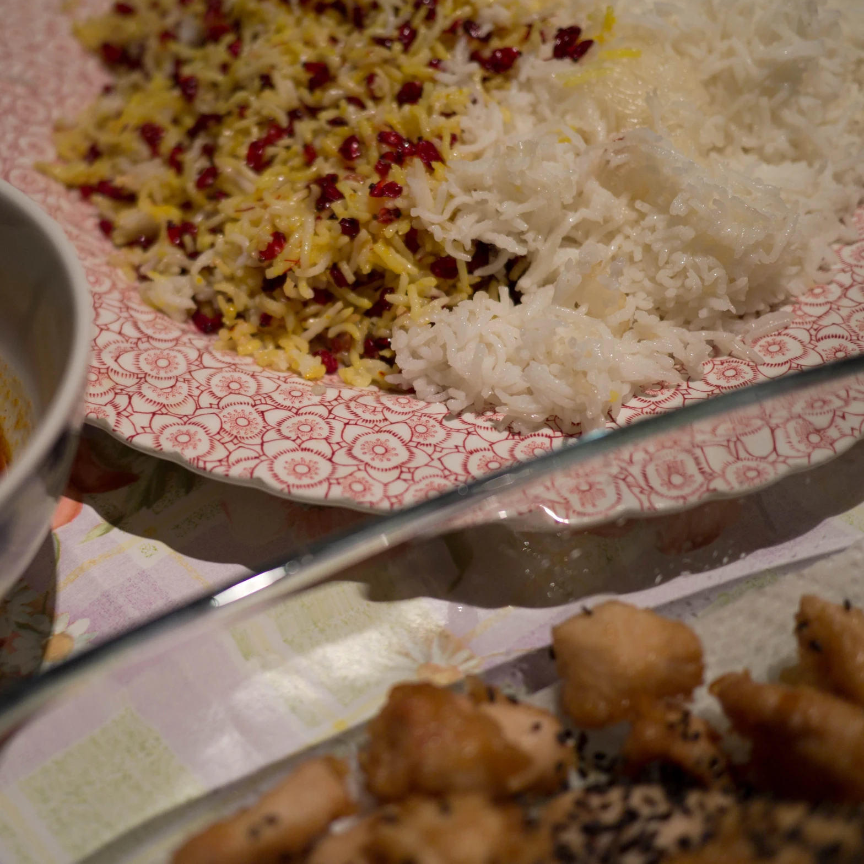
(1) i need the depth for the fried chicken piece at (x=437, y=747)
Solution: approx. 245 mm
